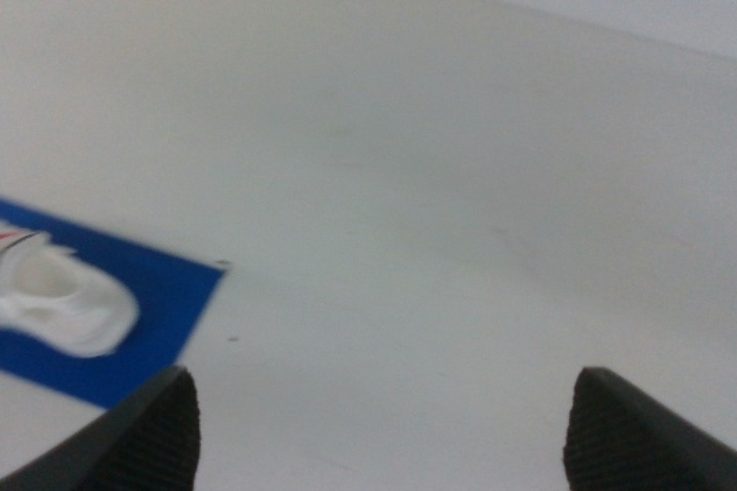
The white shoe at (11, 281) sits 0.280 metres from the gripper's fingertips.
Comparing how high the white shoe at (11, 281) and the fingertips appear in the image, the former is higher.
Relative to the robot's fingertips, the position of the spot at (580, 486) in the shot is lower.
